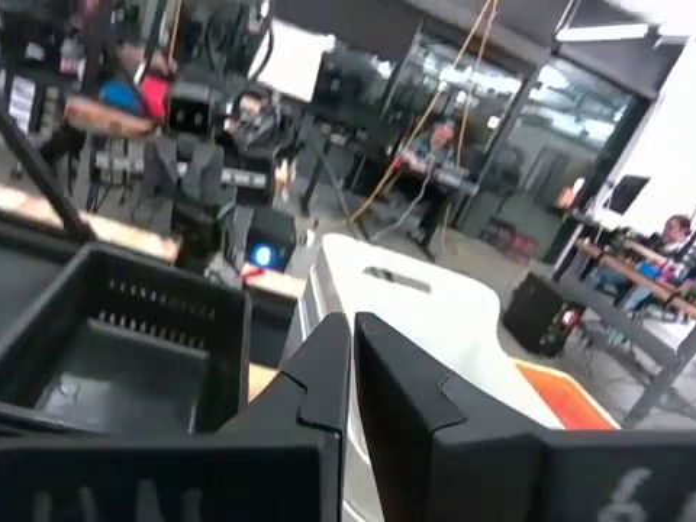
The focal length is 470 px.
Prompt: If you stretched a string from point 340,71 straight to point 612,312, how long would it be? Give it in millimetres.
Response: 2832 mm

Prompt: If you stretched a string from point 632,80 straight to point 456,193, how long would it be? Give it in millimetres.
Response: 2174 mm

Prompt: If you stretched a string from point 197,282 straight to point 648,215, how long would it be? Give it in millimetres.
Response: 4283 mm

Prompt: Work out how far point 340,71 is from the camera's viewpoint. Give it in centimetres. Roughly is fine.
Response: 412 cm

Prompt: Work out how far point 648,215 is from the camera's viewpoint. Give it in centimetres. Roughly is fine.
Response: 383 cm

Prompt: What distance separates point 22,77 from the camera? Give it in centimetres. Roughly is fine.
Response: 155 cm

